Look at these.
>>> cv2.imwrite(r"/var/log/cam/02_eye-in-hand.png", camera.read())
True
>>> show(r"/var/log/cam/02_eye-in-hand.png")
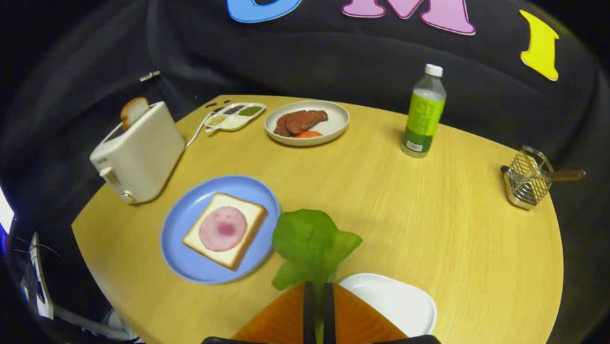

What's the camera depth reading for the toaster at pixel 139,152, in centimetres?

about 34.1 cm

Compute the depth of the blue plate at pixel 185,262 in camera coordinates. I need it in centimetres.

about 26.8 cm

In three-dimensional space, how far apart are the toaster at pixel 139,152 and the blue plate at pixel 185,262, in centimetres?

about 25.6 cm

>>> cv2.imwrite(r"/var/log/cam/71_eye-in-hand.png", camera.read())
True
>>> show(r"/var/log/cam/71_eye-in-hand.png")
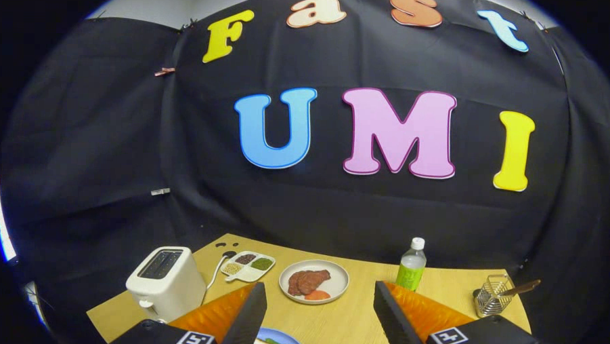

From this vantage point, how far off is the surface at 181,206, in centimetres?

about 101.7 cm

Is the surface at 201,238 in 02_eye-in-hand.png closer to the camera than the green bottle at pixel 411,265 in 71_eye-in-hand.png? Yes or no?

yes

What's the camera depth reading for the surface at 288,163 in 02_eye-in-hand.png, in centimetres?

about 44.4 cm

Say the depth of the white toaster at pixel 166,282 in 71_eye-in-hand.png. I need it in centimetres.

about 33.4 cm

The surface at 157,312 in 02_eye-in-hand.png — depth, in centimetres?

about 21.6 cm

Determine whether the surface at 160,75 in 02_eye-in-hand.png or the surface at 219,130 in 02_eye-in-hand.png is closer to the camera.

the surface at 219,130 in 02_eye-in-hand.png

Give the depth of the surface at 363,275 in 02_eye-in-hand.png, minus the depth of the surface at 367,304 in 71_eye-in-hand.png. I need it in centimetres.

-21.9 cm

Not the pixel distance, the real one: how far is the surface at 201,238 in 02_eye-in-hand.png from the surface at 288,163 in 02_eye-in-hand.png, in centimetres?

about 23.7 cm

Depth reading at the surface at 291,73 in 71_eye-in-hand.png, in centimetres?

about 72.7 cm

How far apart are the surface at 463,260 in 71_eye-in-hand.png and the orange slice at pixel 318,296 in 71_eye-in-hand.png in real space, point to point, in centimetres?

about 54.1 cm

